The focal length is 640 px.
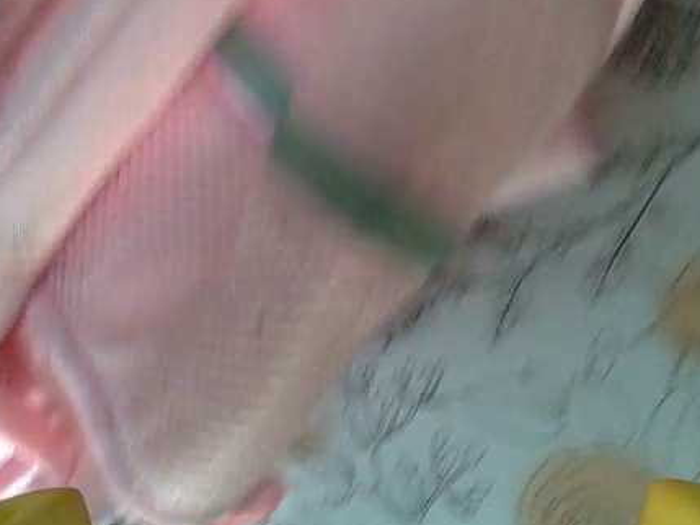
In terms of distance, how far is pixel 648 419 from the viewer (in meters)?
0.133

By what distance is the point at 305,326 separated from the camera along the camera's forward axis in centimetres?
11.7

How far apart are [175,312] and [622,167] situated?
102mm

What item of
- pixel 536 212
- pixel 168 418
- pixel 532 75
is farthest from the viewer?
pixel 536 212

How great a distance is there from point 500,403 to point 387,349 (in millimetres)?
35

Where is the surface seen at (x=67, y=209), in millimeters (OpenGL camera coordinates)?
(-61, 11, -138)

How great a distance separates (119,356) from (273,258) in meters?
0.045

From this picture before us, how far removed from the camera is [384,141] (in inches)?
4.25

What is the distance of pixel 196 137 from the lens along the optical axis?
0.128 m

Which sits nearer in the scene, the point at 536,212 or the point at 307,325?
the point at 307,325

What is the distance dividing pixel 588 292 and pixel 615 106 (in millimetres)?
43

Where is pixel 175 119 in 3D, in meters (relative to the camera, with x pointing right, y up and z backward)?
(-0.035, 0.029, -0.130)

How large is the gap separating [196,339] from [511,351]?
2.93 inches

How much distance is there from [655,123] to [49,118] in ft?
0.421

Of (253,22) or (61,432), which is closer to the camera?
(253,22)

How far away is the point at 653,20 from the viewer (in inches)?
5.53

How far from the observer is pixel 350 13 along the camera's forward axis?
10.9 centimetres

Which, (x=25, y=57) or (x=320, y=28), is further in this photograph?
(x=25, y=57)

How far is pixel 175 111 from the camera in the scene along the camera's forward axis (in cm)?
13.0

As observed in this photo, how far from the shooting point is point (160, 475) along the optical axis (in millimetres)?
129

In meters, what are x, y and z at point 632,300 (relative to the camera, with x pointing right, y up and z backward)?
(0.061, -0.008, -0.137)

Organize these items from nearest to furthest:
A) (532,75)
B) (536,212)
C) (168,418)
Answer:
(532,75)
(168,418)
(536,212)

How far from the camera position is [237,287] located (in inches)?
4.80
